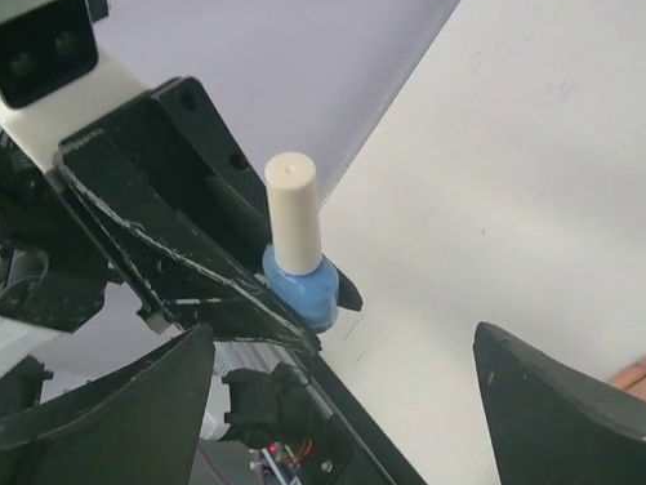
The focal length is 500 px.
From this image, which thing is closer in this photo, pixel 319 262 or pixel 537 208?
pixel 319 262

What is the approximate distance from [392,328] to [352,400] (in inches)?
4.32

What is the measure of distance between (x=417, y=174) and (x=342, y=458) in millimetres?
402

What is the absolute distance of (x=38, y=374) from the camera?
501mm

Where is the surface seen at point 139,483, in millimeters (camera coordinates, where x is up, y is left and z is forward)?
(-47, 36, 96)

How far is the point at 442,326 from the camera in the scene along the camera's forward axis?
1.979 feet

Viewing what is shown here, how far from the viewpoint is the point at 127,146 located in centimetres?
21.6

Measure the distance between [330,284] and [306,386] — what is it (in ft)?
1.735

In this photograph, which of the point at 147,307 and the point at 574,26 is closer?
the point at 147,307

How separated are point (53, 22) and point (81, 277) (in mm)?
171

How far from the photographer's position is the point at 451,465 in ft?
1.737

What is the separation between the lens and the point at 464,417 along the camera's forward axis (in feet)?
1.770

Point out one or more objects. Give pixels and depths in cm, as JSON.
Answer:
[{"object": "cap", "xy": [293, 210], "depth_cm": 14.7}]

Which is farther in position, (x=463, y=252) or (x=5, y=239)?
(x=463, y=252)

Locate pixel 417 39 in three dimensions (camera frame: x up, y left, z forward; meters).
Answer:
(0.352, -0.165, 0.887)

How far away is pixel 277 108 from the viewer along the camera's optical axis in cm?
82.1

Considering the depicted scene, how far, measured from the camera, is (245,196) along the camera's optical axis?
21.9 cm

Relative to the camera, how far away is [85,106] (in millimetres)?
218
